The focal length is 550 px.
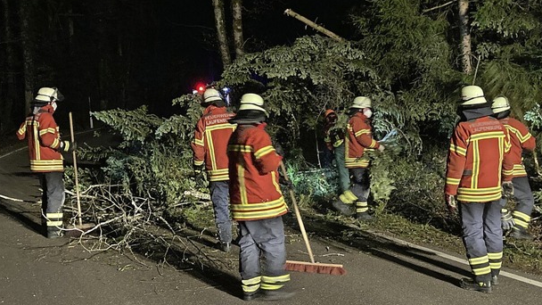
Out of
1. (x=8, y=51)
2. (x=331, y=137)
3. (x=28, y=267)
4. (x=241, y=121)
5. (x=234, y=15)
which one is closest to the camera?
(x=241, y=121)

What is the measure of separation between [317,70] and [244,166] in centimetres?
513

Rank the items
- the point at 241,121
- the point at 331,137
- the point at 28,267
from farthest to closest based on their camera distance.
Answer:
the point at 331,137, the point at 28,267, the point at 241,121

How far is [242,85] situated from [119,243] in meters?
4.77

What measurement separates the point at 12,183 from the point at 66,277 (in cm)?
733

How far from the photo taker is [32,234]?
7.65 meters

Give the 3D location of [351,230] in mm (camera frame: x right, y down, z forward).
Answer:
(1117, 1080, 7678)

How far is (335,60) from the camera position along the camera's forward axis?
32.9 ft

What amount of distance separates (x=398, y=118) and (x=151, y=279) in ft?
18.0

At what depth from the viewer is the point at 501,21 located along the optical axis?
9205 millimetres

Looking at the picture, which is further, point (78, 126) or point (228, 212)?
point (78, 126)

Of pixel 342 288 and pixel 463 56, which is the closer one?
pixel 342 288

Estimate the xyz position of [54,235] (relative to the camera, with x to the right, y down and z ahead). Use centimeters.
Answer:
(-288, 111, 738)

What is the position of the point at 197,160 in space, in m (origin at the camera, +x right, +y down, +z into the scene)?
(-0.86, 0.10, 6.52)

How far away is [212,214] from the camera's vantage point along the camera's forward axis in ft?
28.8

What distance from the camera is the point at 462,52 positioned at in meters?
9.85

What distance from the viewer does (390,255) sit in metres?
6.43

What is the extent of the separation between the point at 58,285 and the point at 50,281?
0.19 m

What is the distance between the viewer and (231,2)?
44.5 ft

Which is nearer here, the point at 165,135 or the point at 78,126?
the point at 165,135

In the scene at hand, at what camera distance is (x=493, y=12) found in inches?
362

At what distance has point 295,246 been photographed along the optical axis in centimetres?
687

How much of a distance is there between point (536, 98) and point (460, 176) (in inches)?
188
